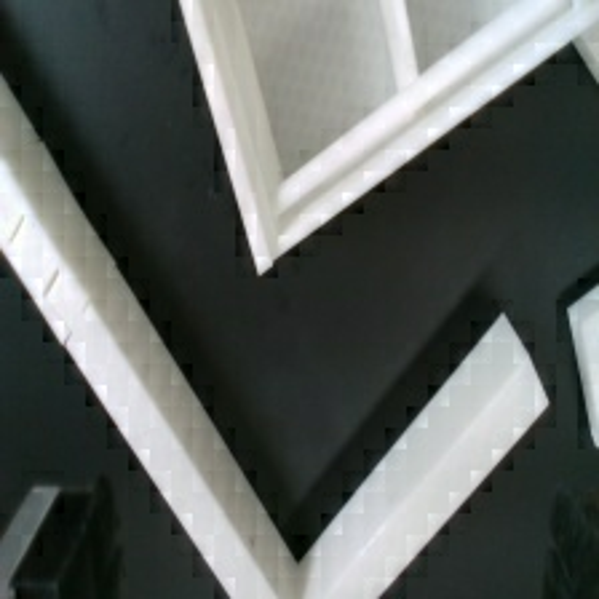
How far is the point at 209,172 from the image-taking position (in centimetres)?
21.8

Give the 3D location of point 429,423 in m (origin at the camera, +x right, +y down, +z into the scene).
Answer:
(0.070, 0.040, 0.234)

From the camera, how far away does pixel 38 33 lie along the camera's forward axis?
20.4cm

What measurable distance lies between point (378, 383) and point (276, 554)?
81 millimetres

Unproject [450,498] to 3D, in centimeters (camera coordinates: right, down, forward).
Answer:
(7.7, 6.0, 22.1)

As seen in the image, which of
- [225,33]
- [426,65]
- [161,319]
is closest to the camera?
[225,33]

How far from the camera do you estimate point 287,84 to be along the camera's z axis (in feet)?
0.677

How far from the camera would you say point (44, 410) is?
245 millimetres

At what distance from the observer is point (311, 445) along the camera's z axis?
0.249 m

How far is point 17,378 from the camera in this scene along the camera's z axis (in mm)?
241

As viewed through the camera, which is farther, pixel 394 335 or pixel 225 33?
pixel 394 335

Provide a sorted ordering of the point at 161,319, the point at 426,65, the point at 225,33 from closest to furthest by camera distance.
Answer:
the point at 225,33
the point at 426,65
the point at 161,319

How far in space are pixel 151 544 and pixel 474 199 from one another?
0.221 metres

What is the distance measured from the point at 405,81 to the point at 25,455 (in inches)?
9.59

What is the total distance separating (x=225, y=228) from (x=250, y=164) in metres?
0.070

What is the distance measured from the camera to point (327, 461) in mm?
251

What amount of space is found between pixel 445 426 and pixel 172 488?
144 millimetres

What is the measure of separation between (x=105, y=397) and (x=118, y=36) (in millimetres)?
99

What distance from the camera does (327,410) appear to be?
245mm

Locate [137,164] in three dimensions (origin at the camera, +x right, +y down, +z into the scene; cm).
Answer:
(-8.5, -3.8, 21.7)

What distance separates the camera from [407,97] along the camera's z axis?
159 mm

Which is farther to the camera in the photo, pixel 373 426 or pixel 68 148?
pixel 373 426

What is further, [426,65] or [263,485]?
[263,485]
